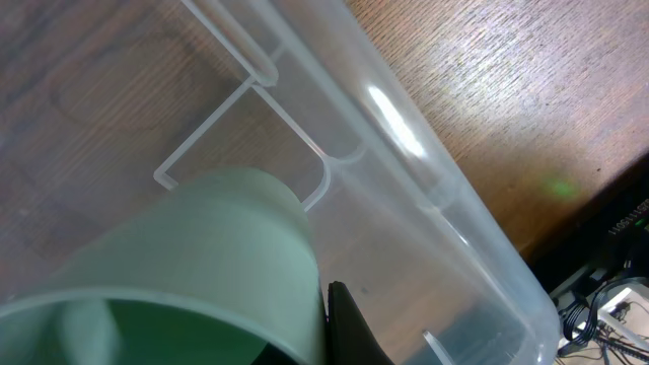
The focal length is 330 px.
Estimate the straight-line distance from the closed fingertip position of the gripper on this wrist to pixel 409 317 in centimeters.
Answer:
20.3

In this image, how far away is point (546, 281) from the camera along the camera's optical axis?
10.94 inches

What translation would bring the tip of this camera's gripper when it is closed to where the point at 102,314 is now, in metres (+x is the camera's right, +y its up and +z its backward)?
(-0.067, -0.007, -0.005)

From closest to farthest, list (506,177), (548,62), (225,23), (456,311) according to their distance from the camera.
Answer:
(225,23), (548,62), (506,177), (456,311)

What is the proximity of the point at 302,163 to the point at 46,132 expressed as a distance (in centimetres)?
12.5

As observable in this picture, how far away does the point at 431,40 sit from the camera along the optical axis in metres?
0.18

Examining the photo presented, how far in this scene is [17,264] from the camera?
0.17m

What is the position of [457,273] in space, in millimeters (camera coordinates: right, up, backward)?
(107, -72, -264)

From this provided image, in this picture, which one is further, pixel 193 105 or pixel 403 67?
pixel 403 67

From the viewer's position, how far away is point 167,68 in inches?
6.12

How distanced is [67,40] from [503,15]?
22.4cm

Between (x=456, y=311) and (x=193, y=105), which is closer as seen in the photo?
(x=193, y=105)

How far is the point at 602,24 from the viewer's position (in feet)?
0.69

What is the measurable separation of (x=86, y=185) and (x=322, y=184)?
0.12m

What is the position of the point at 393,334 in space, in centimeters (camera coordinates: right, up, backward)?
(5.7, -12.5, -27.2)

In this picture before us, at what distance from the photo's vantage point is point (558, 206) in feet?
0.87

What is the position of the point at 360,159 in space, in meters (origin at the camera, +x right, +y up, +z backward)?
(0.022, 0.015, -0.202)

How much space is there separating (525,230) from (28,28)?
0.33 metres

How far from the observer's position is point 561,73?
0.711 ft

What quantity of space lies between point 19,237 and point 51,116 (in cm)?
6.8

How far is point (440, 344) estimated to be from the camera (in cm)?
29.2

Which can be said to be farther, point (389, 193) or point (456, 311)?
point (456, 311)

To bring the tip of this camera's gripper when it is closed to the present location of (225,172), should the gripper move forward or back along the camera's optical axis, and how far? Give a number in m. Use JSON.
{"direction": "forward", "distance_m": 0.082}

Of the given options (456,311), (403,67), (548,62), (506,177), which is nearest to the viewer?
(403,67)

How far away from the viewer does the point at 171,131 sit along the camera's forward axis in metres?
0.17

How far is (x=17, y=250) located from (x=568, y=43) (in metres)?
0.34

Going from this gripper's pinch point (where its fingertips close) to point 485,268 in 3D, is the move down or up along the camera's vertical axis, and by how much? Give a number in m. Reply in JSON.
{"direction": "down", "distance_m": 0.036}
